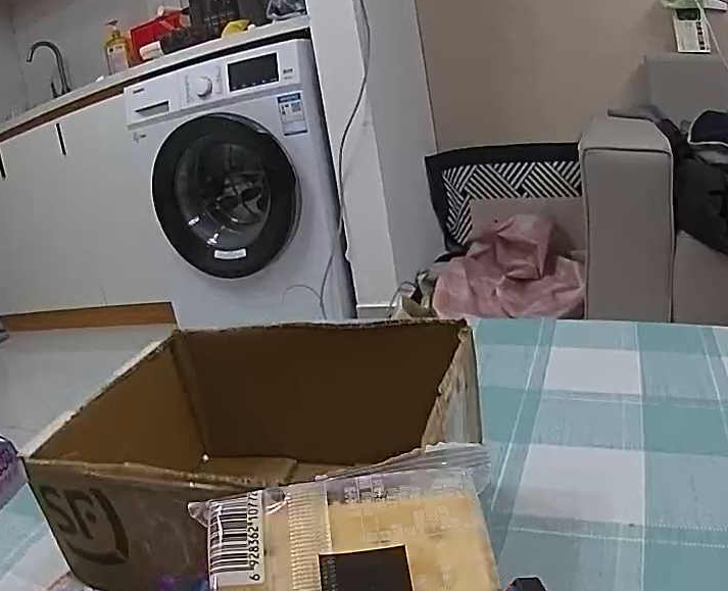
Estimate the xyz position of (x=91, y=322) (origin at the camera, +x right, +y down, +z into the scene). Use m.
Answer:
(-1.276, 0.080, 2.765)

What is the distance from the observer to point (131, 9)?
9.549ft

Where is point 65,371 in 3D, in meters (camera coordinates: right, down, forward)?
(-1.199, 0.259, 2.318)

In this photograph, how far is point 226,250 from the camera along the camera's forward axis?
2161 mm

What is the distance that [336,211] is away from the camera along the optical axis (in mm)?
2114

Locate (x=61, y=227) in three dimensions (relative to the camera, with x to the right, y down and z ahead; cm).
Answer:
(-135.8, -36.8, 262.7)

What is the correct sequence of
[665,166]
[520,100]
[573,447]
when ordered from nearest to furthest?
[573,447] < [665,166] < [520,100]

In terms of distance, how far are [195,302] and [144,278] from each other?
0.327 metres

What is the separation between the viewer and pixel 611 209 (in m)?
1.385

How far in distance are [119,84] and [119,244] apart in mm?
695

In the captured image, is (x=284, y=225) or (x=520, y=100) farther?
(x=520, y=100)

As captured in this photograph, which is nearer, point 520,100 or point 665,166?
point 665,166

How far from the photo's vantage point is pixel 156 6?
2867mm

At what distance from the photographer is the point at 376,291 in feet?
7.266

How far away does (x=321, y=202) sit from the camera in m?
2.077

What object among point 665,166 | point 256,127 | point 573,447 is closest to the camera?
point 573,447

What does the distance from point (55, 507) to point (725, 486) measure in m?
0.407

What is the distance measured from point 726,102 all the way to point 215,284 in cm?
199.5

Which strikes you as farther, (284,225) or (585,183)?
(284,225)

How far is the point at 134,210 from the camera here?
2.431 metres

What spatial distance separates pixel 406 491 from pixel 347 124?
6.468 ft

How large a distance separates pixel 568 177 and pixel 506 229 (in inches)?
12.79

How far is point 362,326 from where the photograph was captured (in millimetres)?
384
